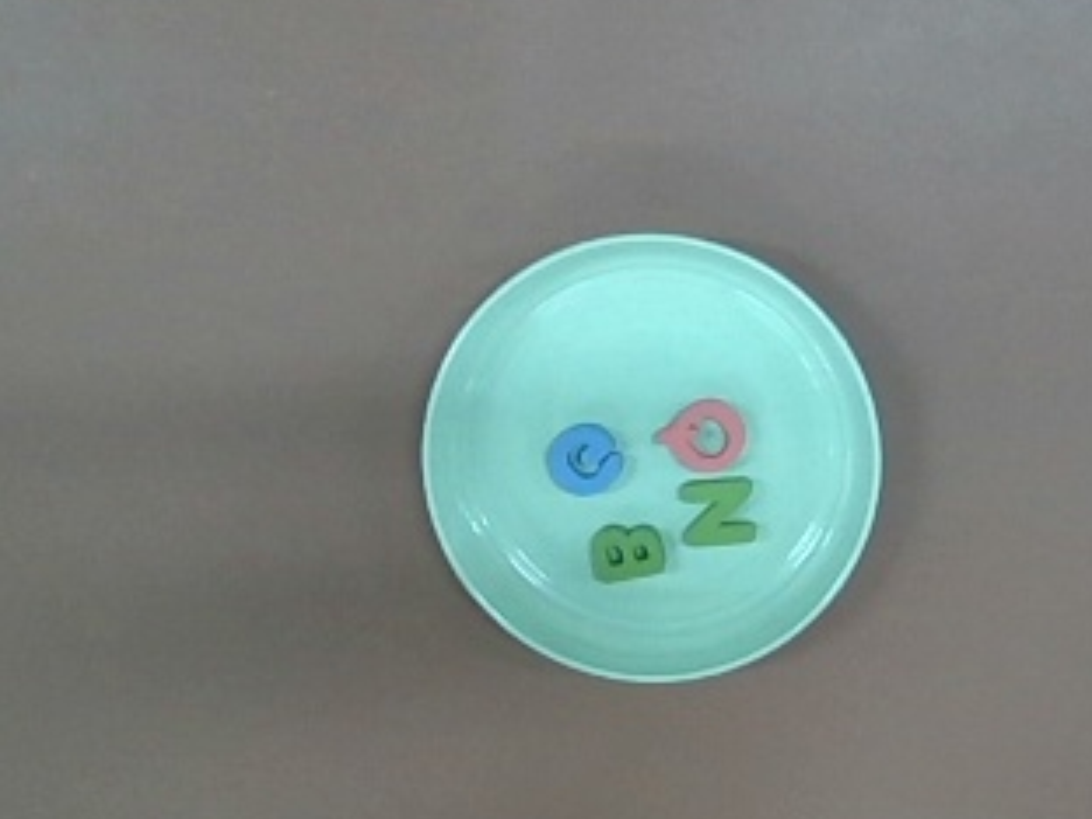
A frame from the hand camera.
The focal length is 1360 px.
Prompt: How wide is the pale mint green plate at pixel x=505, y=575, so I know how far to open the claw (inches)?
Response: 7.9 in

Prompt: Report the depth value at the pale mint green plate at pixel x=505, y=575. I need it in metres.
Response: 0.609 m

